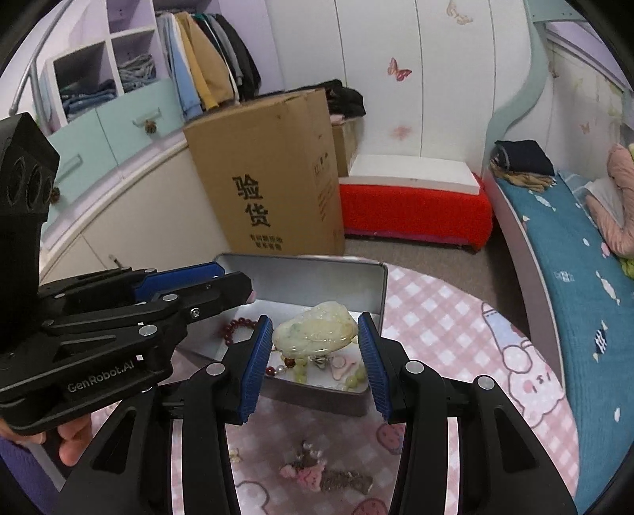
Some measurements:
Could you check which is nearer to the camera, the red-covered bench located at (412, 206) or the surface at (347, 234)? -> red-covered bench located at (412, 206)
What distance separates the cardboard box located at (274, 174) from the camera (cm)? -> 73.7
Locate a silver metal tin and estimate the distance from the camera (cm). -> (301, 277), 19.9 cm
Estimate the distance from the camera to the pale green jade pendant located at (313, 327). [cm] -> 11.7
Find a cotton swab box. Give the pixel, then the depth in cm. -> Not in this picture
